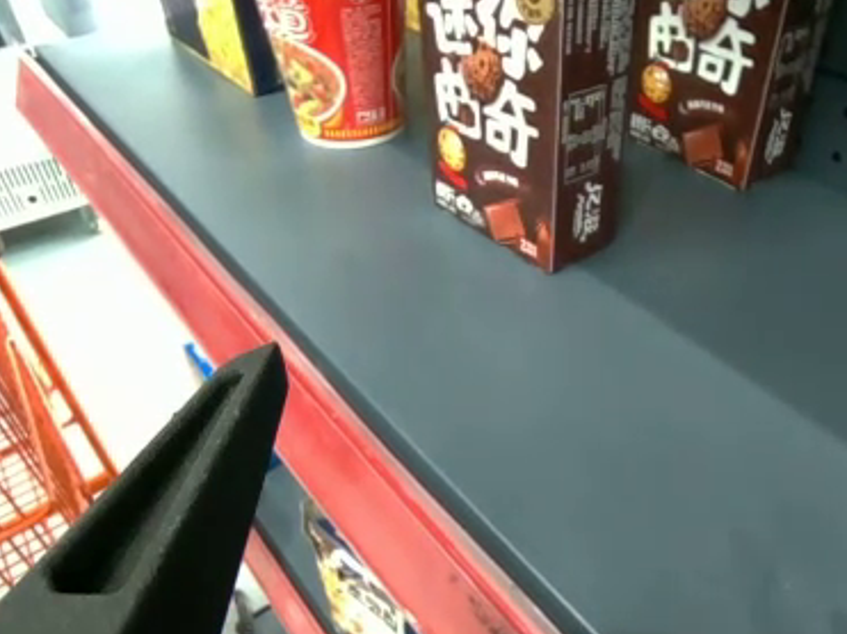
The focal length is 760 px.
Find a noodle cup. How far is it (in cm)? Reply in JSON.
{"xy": [332, 21], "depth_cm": 38.4}
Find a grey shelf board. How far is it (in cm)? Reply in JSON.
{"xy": [606, 402], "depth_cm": 28.8}
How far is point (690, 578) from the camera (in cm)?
23.4
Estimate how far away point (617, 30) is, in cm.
29.3
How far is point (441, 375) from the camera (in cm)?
29.9
